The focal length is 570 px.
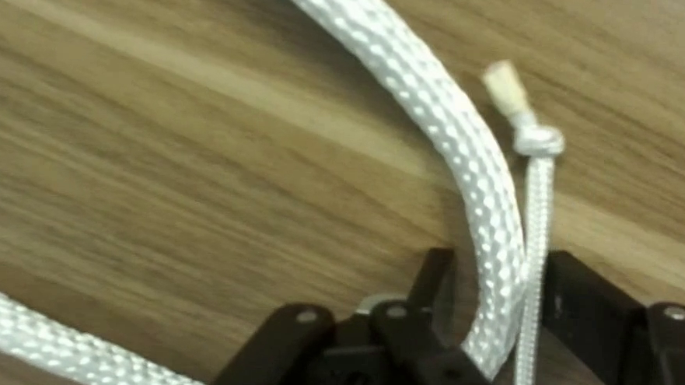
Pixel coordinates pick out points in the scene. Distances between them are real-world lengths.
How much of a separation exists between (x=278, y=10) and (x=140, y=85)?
4.2cm

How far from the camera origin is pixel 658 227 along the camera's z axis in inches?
6.09

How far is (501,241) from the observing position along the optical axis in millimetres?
151

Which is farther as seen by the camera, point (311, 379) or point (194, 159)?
point (194, 159)

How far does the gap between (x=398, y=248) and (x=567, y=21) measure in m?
0.076

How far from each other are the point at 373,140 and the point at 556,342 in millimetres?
70

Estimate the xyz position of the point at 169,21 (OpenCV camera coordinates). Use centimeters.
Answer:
(-4.3, -4.3, 15.1)

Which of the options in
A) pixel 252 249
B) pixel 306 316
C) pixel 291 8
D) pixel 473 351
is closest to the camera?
pixel 473 351

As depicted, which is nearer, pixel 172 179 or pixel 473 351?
pixel 473 351

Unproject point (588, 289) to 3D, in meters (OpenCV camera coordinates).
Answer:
(0.058, 0.023, 0.130)

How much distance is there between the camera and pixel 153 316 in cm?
18.0

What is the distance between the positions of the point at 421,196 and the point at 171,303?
3.26 inches

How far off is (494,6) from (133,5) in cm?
9.1

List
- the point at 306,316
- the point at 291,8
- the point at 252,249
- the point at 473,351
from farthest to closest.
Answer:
1. the point at 252,249
2. the point at 291,8
3. the point at 306,316
4. the point at 473,351

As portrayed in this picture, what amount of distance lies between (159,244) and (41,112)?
4.7 centimetres

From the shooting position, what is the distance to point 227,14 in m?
0.148

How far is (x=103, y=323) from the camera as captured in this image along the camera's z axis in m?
0.182

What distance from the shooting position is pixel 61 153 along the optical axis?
6.52 inches

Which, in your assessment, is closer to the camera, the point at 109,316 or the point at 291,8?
the point at 291,8

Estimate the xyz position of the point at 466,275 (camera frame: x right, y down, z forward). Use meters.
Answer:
(0.037, 0.024, 0.164)

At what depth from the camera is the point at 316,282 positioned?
0.171 metres

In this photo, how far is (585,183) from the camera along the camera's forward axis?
153mm

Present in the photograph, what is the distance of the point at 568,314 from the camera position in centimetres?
13.7
